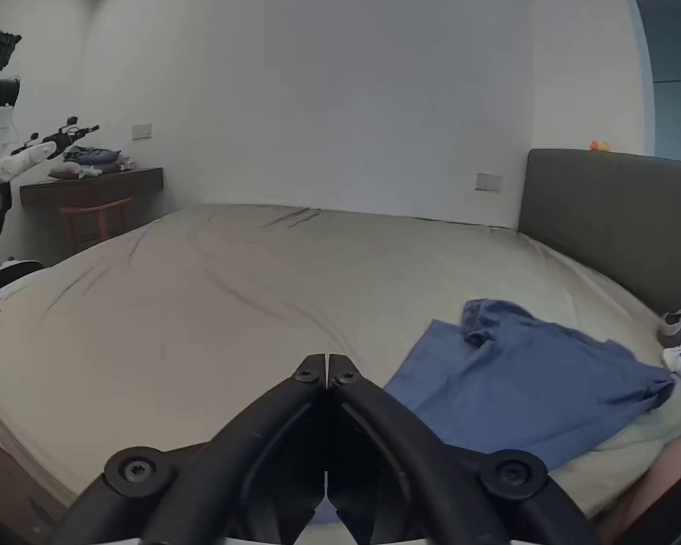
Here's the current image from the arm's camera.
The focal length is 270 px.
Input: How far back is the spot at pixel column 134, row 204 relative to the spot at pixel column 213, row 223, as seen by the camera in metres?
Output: Approximately 0.26 meters
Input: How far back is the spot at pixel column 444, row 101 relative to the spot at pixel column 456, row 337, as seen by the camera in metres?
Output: Approximately 0.72 meters
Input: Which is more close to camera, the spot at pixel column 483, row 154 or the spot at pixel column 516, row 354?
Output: The spot at pixel column 516, row 354
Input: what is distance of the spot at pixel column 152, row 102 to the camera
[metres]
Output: Approximately 1.21 meters
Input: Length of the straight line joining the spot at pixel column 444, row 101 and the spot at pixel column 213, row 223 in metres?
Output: Approximately 1.35 meters
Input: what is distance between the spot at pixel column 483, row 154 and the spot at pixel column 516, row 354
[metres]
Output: Approximately 1.30 meters
